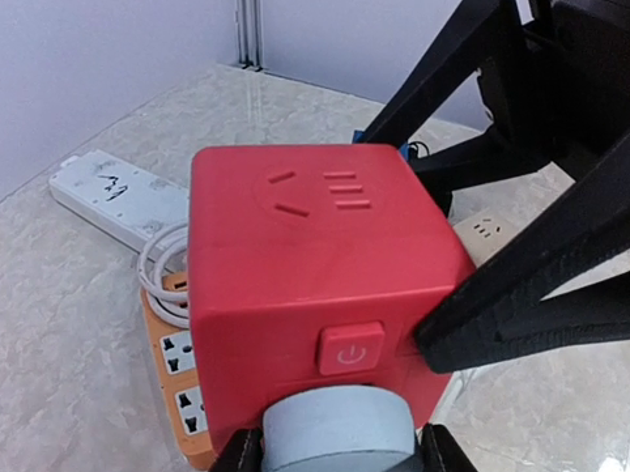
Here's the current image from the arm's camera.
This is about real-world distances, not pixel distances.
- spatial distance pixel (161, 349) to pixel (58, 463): 12.2 cm
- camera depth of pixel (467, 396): 32.3 cm
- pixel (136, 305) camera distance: 38.6 cm
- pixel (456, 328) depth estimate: 8.2 cm
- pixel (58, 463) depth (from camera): 27.5 cm
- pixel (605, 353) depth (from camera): 33.9 cm
